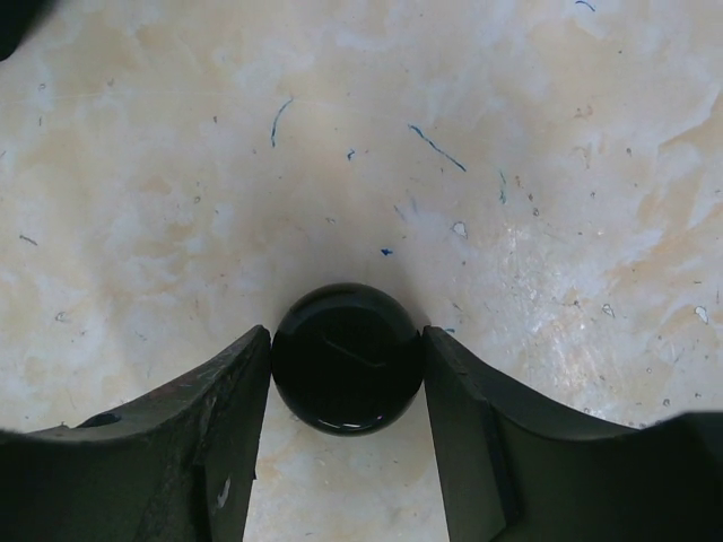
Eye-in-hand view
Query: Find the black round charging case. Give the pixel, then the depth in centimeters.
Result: <347, 358>, 13.7 cm
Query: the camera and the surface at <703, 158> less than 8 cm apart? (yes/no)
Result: No.
